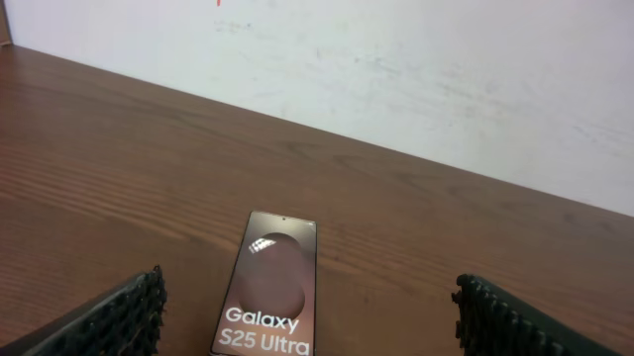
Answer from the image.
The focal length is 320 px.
Query: How do the spot at pixel (x=119, y=225) and the spot at pixel (x=514, y=223) compare, which is closer to the camera?
Result: That's the spot at pixel (x=119, y=225).
Query: How do the spot at pixel (x=535, y=259) and the phone at (x=268, y=288) compare, which is closer to the camera?
Result: That's the phone at (x=268, y=288).
Query: How do the spot at pixel (x=450, y=133) and the spot at pixel (x=362, y=256) compare, which is closer to the camera?
Result: That's the spot at pixel (x=362, y=256).
Query: camera to the spot at pixel (x=426, y=58) distance pls
Result: Close to 545 millimeters.
Query: depth of the spot at pixel (x=601, y=254)
Result: It's 513 millimeters away.
Query: Checking: how far is the spot at pixel (x=119, y=225) from the phone at (x=268, y=288)?
Result: 155 millimeters or so.
